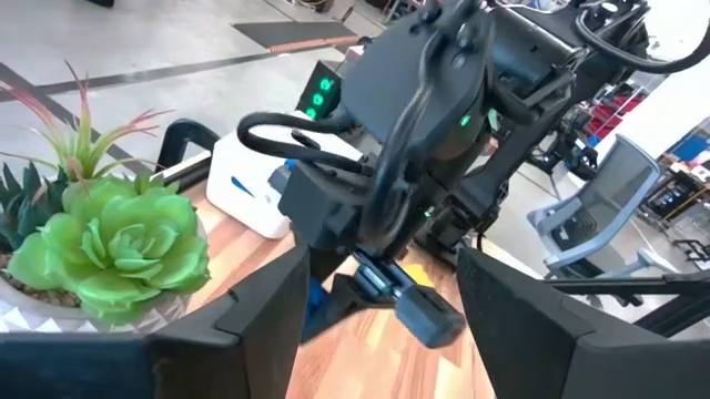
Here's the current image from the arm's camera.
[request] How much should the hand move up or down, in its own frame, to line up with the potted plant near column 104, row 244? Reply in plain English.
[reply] It's 3.8 cm down.
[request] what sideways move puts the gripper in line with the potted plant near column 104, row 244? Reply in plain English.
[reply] Roughly 15.8 cm left.
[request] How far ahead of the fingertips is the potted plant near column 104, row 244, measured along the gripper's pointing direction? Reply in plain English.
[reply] The potted plant near column 104, row 244: 9.0 cm.
